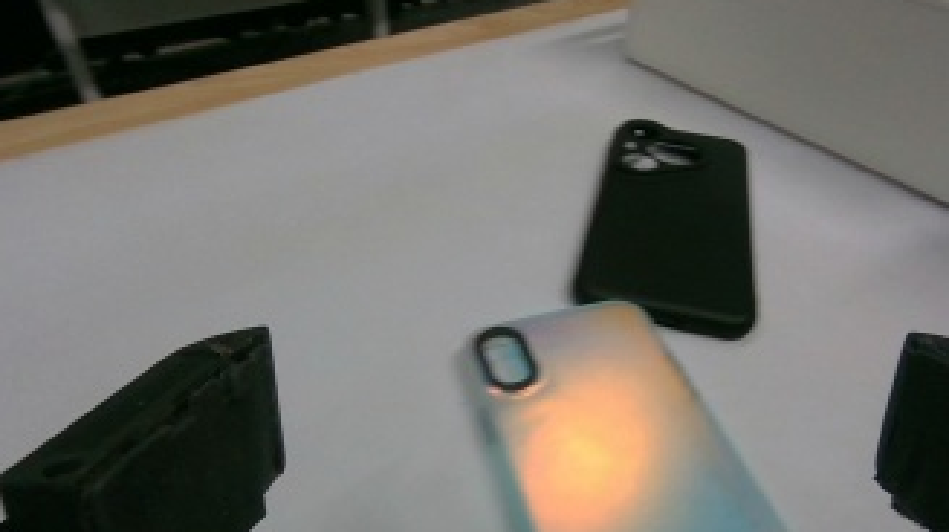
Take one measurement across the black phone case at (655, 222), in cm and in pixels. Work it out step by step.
Real span ≈ 7.5 cm
Edge pixels: (594, 207), (751, 246)
Span in the image = √((751 - 594)² + (246 - 207)²) = 162 px
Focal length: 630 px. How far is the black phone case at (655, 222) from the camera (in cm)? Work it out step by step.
Distance from the camera = focal length × real span / span in the image = 630 × 7.5 / 162 = 29.2 cm
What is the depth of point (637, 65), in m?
0.458
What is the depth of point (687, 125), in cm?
39.3
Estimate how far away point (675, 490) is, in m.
0.205
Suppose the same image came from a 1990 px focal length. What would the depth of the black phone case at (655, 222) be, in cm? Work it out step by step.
Distance from the camera = focal length × real span / span in the image = 1990 × 7.5 / 162 = 92.1 cm
